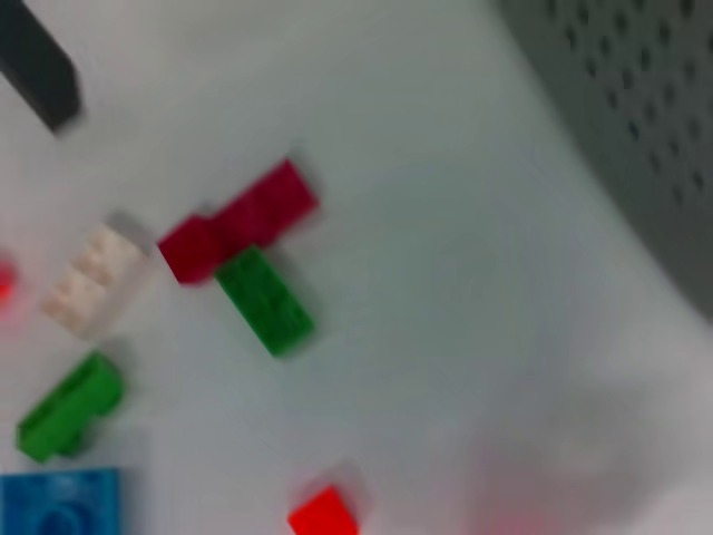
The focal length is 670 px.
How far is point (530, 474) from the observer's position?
209 mm

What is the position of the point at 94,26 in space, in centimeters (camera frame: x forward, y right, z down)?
(23.1, -9.1, -8.3)

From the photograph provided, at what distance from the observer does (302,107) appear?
228mm

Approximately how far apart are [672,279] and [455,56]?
4.00 inches

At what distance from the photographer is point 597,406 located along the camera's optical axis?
21.3 centimetres

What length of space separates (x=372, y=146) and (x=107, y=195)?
8.8cm

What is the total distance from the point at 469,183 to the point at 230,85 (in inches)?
3.43

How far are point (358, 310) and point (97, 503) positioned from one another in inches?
3.71

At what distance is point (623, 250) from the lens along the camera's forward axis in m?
0.222

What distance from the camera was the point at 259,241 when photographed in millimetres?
212

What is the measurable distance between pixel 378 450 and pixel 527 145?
0.112m

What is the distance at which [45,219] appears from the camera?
219 mm

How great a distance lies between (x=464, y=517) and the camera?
0.675ft

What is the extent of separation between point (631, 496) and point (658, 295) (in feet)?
0.208

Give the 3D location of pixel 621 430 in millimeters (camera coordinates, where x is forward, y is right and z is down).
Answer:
(212, 80, 50)

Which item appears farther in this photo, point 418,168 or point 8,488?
point 418,168

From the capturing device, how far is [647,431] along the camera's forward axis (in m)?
0.212

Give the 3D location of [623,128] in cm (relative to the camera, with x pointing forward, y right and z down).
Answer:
(18.7, 7.1, -3.9)

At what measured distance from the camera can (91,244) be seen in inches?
8.43
